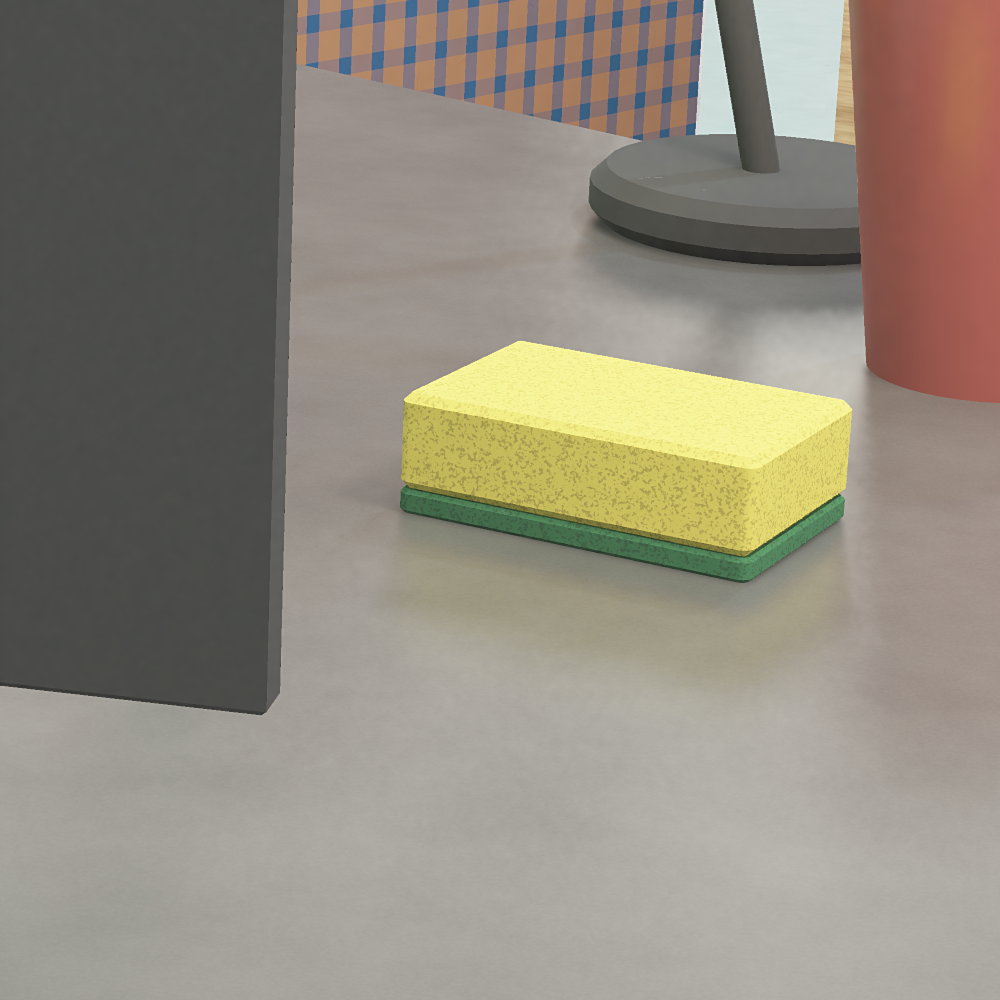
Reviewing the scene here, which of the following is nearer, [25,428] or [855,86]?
[25,428]

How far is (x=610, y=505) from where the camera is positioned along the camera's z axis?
0.797 metres

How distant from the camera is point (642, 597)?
0.776 m

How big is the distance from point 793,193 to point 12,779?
478 millimetres

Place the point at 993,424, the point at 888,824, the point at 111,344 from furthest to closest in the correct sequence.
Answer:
1. the point at 993,424
2. the point at 888,824
3. the point at 111,344

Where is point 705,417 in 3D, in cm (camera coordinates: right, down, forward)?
(4.7, -1.9, 80.7)

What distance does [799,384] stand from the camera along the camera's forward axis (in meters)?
0.943

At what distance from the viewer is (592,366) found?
84.4 cm

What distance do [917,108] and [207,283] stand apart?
45.2 cm

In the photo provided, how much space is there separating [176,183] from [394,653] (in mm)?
261

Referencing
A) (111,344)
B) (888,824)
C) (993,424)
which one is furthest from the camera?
(993,424)

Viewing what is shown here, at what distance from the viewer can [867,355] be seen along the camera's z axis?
3.151 feet

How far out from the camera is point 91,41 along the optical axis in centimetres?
48.3

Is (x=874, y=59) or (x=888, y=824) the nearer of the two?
(x=888, y=824)

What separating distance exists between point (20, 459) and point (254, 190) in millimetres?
54

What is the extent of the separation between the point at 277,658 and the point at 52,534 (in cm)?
3.7

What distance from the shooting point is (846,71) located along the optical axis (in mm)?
2055

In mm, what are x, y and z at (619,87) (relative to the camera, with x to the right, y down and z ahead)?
(81, -278, 2359)

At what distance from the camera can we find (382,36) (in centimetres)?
216.7

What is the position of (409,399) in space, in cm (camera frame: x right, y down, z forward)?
(-2.1, -2.3, 81.6)

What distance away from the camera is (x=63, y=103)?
0.486m

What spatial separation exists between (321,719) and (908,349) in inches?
11.53
